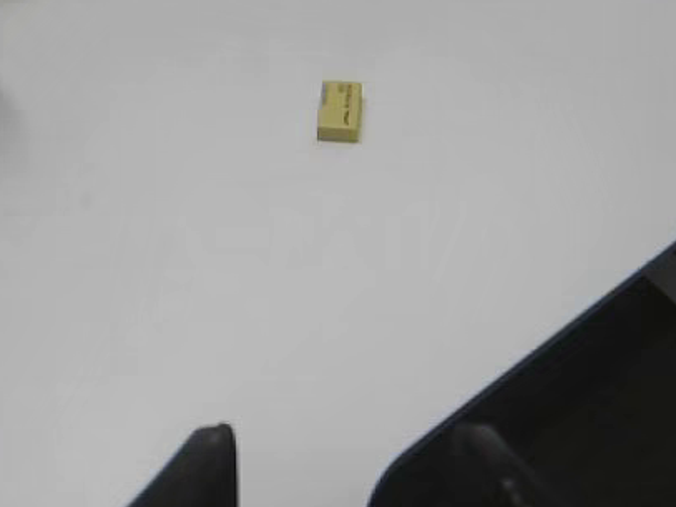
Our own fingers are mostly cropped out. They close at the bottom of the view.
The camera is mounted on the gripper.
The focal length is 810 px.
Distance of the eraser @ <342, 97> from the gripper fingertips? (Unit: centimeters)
32cm from the fingertips.
